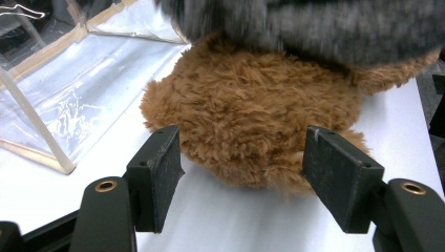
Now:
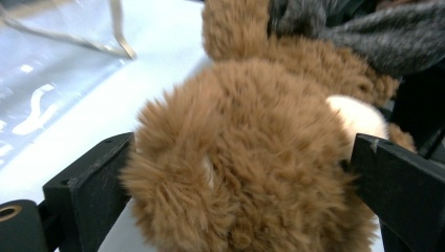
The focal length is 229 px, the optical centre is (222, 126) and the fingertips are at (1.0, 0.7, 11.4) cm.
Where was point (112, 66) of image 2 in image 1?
[172, 51]
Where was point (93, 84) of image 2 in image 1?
[160, 66]
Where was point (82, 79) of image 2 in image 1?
[149, 64]
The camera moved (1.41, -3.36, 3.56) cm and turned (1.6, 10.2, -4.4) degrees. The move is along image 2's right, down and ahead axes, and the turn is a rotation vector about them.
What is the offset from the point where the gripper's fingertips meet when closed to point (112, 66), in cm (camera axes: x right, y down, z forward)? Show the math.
Same point in image 1: (172, 51)
Lens distortion: small
Without the rotation = (172, 51) rotated by (-1.6, -10.2, 4.4) degrees = (134, 49)
Disparity in x = 134 − 112 = 22 px
Pixels from centre = 134 − 222 = -88 px
Depth = (focal length × move right − pixels from centre × move ahead) ÷ disparity = (229 × 1.41 − (-88) × 3.56) ÷ 22 = (322.89 − (-313.28)) ÷ 22 = 636.17 ÷ 22 = 28.9 cm
Right of the camera = (x − centre x) × depth ÷ focal length = (112 − 222) × 28.9 ÷ 229 = -13.9 cm
Down from the camera = (y − centre y) × depth ÷ focal length = (66 − 126) × 28.9 ÷ 229 = -7.6 cm
Offset = (right, down, depth) − fingertips = (-13.9, -7.6, 28.9) − (1.0, 0.7, 11.4) = (-14.9, -8.3, 17.5) cm
Between the fingers? no
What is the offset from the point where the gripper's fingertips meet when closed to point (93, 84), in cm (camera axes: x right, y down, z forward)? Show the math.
Same point in image 1: (160, 66)
Lens distortion: small
Without the rotation = (160, 66) rotated by (-1.6, -10.2, 4.4) degrees = (119, 63)
Disparity in x = 119 − 93 = 26 px
Pixels from centre = 119 − 222 = -103 px
Depth = (focal length × move right − pixels from centre × move ahead) ÷ disparity = (229 × 1.41 − (-103) × 3.56) ÷ 26 = (322.89 − (-366.68)) ÷ 26 = 689.57 ÷ 26 = 26.5 cm
Right of the camera = (x − centre x) × depth ÷ focal length = (93 − 222) × 26.5 ÷ 229 = -14.9 cm
Down from the camera = (y − centre y) × depth ÷ focal length = (84 − 126) × 26.5 ÷ 229 = -4.9 cm
Offset = (right, down, depth) − fingertips = (-14.9, -4.9, 26.5) − (1.0, 0.7, 11.4) = (-15.9, -5.6, 15.1) cm
Between the fingers? no
